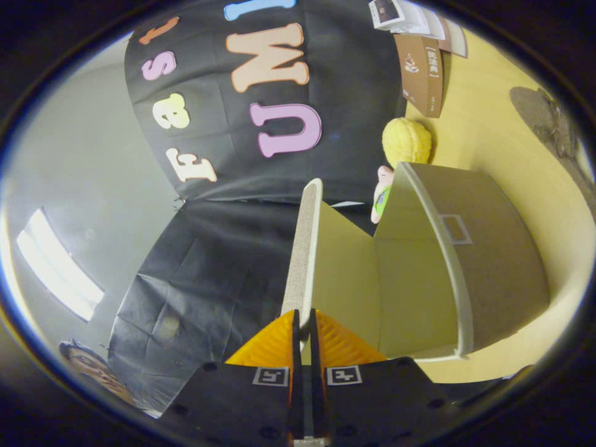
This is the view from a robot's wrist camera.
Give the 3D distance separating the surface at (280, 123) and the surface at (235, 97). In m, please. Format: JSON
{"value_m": 0.266}

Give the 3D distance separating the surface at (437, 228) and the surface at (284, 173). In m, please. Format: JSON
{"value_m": 1.007}

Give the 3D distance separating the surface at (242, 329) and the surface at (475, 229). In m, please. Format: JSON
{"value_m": 0.901}

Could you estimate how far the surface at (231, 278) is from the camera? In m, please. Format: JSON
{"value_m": 0.932}

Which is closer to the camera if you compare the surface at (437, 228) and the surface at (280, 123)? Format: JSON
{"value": "surface at (437, 228)"}

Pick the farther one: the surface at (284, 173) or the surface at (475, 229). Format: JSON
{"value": "surface at (284, 173)"}

